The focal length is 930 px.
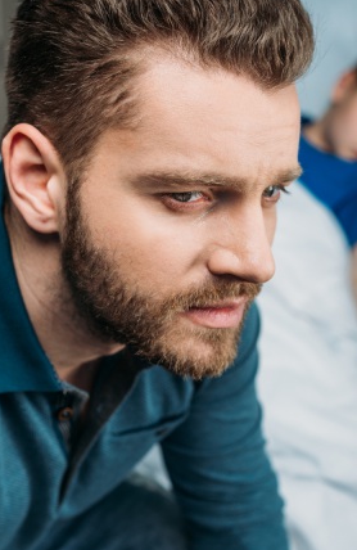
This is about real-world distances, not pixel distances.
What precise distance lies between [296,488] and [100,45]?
30.0 inches

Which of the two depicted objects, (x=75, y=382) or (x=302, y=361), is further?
(x=302, y=361)

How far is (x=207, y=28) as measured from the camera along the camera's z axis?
29.9 inches

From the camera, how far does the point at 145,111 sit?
0.77 m

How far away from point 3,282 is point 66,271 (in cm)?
6

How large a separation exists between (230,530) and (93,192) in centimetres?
53

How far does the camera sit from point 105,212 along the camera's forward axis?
0.79 meters

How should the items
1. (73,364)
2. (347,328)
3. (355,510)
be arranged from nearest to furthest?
(73,364)
(355,510)
(347,328)

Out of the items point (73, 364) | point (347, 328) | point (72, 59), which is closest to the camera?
point (72, 59)

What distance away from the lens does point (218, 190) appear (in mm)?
790

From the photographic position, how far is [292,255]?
157cm

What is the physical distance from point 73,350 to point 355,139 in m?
1.15

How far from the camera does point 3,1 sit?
10.3ft

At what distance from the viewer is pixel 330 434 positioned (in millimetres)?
1353

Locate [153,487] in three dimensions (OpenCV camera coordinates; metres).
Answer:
(-0.03, 0.29, 1.26)

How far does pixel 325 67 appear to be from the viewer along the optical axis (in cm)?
215

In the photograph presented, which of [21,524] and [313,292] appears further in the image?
[313,292]

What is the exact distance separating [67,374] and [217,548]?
0.34 meters

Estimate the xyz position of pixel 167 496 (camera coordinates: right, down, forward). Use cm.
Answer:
(-2, 30, 125)

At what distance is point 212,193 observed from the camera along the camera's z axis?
791 mm

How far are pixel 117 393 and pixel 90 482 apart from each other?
123 millimetres

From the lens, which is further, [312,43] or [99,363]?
[99,363]

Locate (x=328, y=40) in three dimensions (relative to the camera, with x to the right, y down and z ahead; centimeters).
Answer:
(33, -51, 210)
